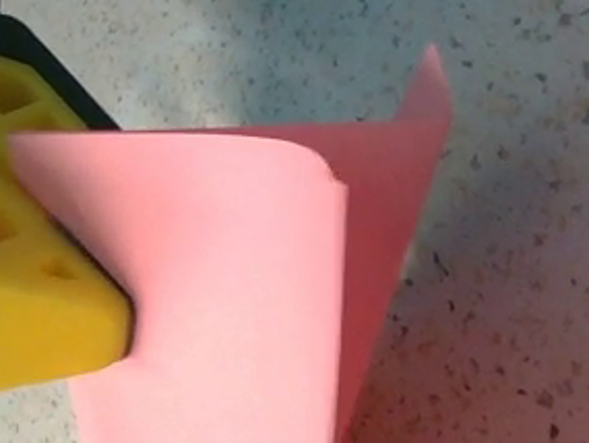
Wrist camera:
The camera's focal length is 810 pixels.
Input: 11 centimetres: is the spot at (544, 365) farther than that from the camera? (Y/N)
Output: Y
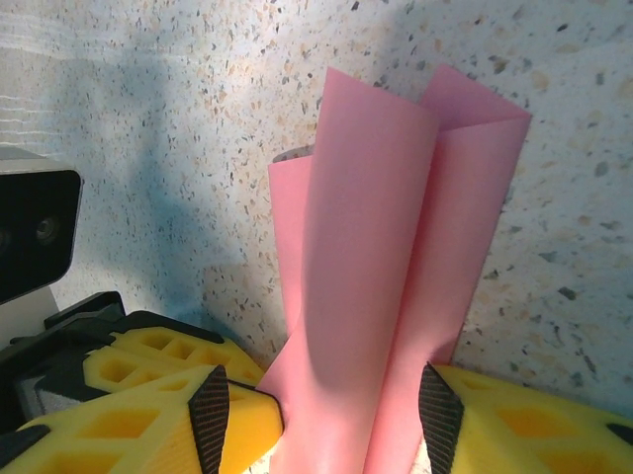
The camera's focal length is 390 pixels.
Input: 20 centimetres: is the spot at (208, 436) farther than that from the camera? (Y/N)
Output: N
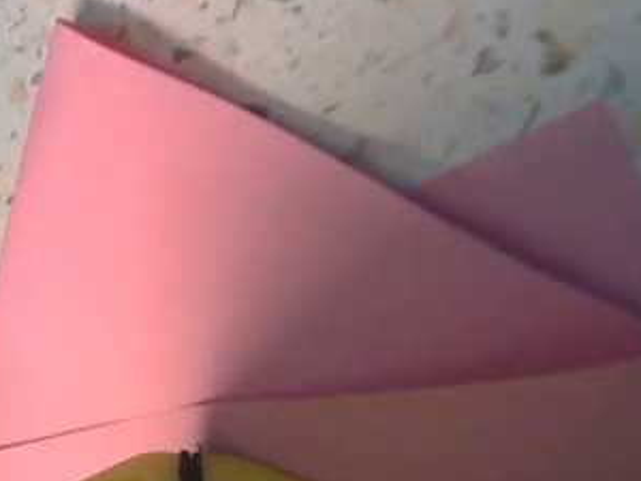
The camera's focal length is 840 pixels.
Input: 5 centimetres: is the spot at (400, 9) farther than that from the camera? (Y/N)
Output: Y
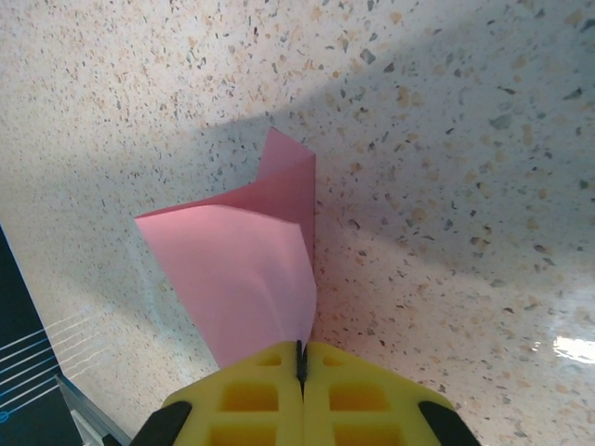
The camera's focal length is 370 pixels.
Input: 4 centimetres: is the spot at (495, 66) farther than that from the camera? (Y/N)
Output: Y
